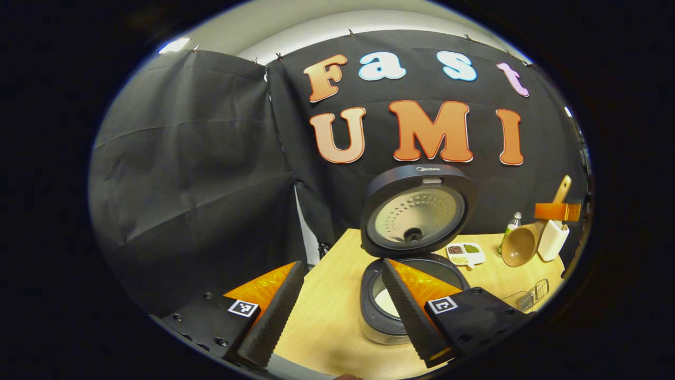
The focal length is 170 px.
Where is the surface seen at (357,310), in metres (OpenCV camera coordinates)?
(0.054, 0.359, 0.342)

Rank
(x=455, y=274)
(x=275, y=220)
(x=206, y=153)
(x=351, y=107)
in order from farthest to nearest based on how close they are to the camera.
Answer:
(x=275, y=220) > (x=351, y=107) > (x=206, y=153) > (x=455, y=274)

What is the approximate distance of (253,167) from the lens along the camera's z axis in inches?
31.19

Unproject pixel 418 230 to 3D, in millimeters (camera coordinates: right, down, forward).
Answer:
(175, 95, 324)

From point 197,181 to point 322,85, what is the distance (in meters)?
0.846

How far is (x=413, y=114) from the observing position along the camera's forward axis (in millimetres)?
614

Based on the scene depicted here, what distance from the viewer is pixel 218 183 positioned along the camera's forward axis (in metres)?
0.590

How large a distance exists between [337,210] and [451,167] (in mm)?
913

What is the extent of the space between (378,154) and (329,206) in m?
0.555

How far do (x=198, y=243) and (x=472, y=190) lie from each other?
33.22 inches

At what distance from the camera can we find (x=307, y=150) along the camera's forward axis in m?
1.017

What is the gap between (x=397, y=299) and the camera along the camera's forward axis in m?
0.094

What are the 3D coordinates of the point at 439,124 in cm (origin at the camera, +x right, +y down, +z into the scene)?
(43.1, -32.3, 56.9)

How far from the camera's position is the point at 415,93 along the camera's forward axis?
0.573 meters

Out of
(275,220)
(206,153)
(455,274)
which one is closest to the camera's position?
(455,274)

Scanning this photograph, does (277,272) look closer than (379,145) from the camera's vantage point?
Yes

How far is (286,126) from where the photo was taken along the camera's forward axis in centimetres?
97.1

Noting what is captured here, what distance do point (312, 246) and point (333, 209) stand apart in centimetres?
41.2

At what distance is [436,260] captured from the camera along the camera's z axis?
0.320 metres

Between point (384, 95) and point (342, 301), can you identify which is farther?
point (384, 95)

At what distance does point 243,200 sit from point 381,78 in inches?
37.01

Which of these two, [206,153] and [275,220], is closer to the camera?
[206,153]

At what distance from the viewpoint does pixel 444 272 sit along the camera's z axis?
0.288 meters
